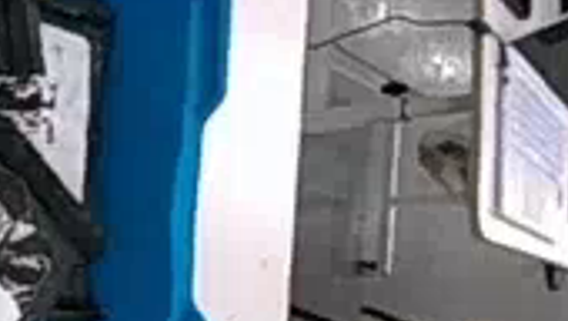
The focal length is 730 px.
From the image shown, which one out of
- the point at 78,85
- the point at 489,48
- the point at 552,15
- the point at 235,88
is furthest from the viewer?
the point at 552,15

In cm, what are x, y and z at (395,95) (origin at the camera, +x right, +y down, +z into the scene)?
(17.2, -10.0, 119.7)

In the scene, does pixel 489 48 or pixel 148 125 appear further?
pixel 489 48

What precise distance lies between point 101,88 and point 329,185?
5.992 feet

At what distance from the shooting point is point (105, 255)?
0.941 feet

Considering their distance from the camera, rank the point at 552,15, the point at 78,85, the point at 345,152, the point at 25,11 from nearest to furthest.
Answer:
1. the point at 25,11
2. the point at 78,85
3. the point at 552,15
4. the point at 345,152

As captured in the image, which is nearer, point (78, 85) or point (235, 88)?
point (78, 85)

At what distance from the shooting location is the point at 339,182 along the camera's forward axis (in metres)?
2.148

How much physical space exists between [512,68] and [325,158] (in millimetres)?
1042

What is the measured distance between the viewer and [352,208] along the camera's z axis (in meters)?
2.206

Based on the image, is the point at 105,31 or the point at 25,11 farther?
the point at 105,31

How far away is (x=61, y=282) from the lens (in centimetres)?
24.3

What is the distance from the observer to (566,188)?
134.0 cm

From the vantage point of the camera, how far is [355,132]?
2.252m

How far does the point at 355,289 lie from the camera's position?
219.6 cm

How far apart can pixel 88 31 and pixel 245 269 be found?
19.5 centimetres

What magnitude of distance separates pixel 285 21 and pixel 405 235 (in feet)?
6.929

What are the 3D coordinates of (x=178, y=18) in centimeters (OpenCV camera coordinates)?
(-4.3, -5.6, 29.2)

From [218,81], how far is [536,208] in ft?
3.198

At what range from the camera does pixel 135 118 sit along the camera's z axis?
293 mm

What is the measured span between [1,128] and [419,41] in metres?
2.512

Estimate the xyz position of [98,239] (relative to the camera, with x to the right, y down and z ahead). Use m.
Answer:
(-0.069, 0.029, 0.261)

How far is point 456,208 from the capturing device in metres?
2.954
